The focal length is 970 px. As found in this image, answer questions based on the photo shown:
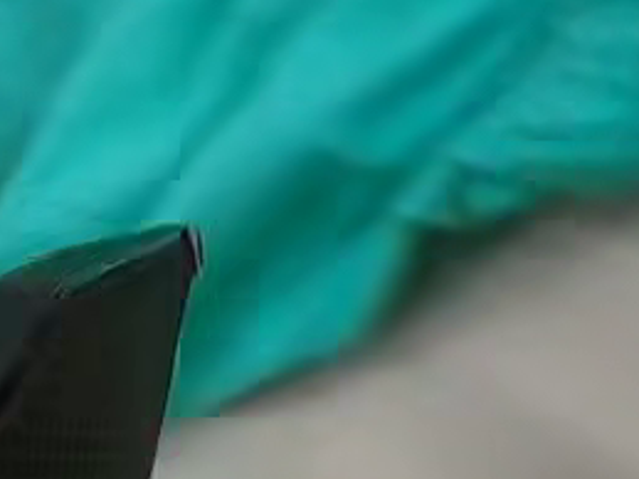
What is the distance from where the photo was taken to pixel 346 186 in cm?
17.2

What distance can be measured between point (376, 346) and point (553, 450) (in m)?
0.048

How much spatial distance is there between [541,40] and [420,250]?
45 mm

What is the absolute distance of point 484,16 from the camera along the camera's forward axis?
15.4 cm

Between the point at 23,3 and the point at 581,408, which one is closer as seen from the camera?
the point at 581,408

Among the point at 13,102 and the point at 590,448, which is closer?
the point at 590,448

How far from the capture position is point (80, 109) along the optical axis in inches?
9.51

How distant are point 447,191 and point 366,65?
0.027 m

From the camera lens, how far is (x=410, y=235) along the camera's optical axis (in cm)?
17.1

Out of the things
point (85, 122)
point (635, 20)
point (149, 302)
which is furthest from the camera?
point (85, 122)

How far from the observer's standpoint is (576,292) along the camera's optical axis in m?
0.141

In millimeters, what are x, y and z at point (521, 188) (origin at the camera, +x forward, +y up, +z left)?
(149, 8, -32)

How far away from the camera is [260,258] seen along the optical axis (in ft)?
0.618

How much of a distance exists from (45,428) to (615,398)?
0.088 m

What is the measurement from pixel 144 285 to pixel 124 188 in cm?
13.2

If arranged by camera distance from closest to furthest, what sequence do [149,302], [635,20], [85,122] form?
[149,302], [635,20], [85,122]

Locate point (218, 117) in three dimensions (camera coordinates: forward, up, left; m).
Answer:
(0.201, 0.025, 0.020)

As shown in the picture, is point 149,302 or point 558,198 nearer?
point 149,302

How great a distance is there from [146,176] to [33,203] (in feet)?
0.121

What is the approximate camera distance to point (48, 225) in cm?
23.1

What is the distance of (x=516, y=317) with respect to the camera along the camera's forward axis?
5.95 inches

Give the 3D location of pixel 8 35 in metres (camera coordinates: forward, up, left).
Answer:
(0.294, 0.059, 0.087)

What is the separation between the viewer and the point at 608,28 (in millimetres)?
139
